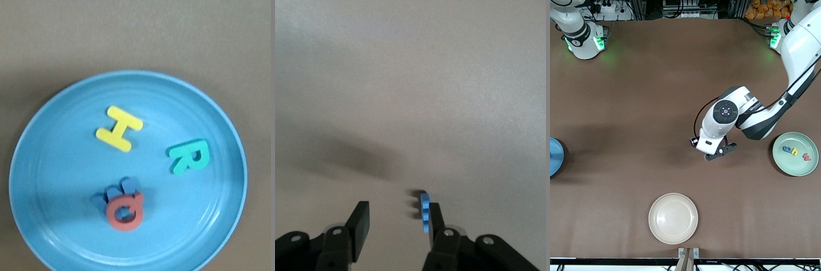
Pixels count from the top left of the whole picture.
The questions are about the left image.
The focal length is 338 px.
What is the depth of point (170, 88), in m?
0.267
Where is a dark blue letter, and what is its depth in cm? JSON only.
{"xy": [116, 191], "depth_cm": 29.3}
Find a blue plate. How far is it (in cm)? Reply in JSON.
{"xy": [32, 211], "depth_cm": 29.2}
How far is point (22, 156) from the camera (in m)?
0.271
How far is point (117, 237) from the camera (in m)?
0.312
